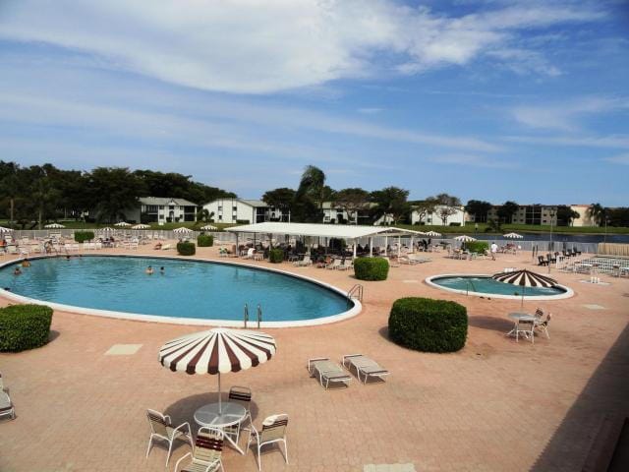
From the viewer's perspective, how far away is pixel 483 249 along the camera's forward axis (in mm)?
36594

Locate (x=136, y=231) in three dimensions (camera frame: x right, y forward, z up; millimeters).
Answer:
(-19327, 46781, 479)

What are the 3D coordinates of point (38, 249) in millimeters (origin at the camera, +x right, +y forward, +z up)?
(-21669, 33938, -1043)

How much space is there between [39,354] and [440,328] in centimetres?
991

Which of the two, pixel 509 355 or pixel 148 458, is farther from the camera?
pixel 509 355

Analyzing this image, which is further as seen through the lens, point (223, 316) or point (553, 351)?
point (223, 316)

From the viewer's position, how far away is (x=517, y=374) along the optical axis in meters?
9.92

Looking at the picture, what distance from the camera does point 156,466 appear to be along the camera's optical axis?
20.0 ft

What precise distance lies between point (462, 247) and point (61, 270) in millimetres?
30472

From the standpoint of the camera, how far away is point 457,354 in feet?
36.5

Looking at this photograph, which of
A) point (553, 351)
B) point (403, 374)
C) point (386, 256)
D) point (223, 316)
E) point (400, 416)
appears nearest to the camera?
point (400, 416)

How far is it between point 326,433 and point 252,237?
131 feet

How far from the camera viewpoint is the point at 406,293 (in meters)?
19.3

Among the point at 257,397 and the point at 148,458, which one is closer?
the point at 148,458

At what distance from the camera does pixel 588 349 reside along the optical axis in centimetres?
1180

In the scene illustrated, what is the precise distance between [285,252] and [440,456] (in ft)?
83.2

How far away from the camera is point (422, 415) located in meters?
7.72

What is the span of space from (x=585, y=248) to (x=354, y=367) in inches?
1588

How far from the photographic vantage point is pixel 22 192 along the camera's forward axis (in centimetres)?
6250

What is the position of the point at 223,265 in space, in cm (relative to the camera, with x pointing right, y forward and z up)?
(-623, 2959, -205)

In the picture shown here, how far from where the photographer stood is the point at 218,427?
650cm

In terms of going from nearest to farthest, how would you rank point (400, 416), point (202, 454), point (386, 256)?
point (202, 454)
point (400, 416)
point (386, 256)

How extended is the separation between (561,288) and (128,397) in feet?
66.8
